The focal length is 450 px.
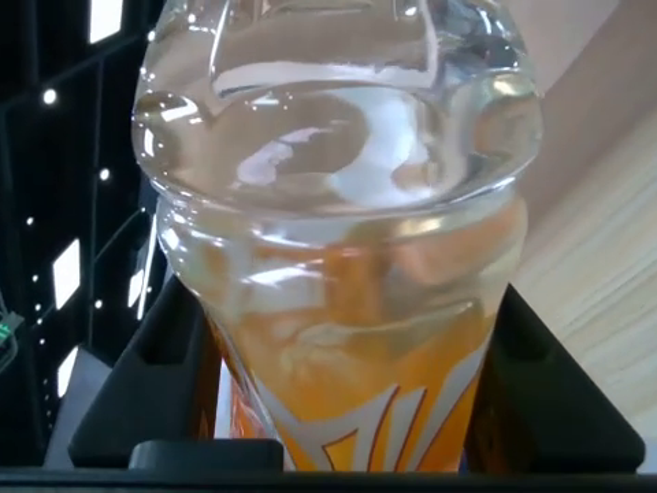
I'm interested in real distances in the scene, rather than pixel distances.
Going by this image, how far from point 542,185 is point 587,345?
11.9 cm

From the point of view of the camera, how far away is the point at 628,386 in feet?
0.600

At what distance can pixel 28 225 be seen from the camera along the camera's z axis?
2.593 m

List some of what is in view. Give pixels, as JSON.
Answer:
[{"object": "bottle", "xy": [338, 260]}]

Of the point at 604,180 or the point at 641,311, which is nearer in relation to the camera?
the point at 641,311

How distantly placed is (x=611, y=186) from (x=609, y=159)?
1.9cm

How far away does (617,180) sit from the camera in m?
0.230

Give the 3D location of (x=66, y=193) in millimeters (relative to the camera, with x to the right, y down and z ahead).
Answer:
(-1713, -344, 2793)

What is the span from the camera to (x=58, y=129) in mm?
2528

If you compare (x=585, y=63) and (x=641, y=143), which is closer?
(x=641, y=143)

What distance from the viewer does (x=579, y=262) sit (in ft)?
0.764

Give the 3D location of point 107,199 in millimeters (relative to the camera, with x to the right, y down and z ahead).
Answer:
(-1635, -348, 3186)

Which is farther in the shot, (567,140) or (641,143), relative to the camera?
(567,140)

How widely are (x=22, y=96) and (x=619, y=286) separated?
2.798 m

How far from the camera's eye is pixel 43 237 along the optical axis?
274.9 centimetres

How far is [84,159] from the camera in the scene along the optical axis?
2.813 meters

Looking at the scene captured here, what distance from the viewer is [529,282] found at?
0.892 feet

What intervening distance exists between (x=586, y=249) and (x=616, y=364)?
62mm
